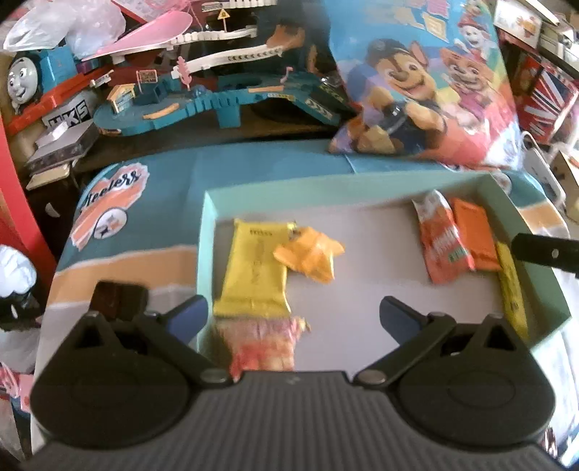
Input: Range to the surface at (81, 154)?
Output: 38.2 cm, roughly.
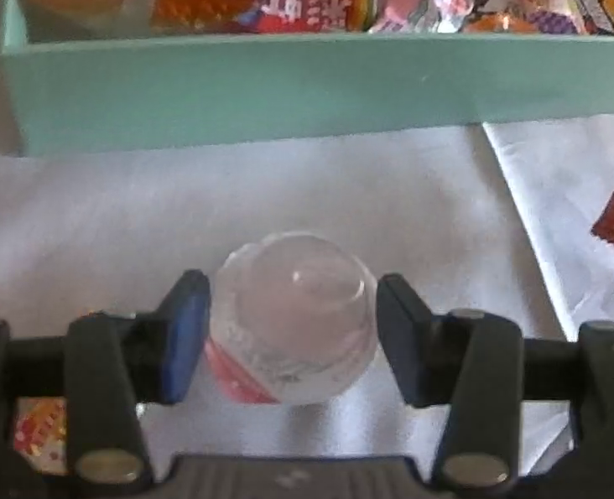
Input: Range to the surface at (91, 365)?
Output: 8.4 cm, roughly.
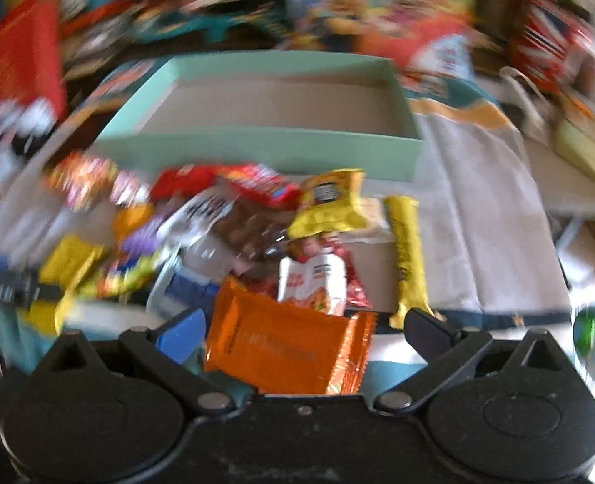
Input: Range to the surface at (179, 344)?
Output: 10.1 cm, roughly.
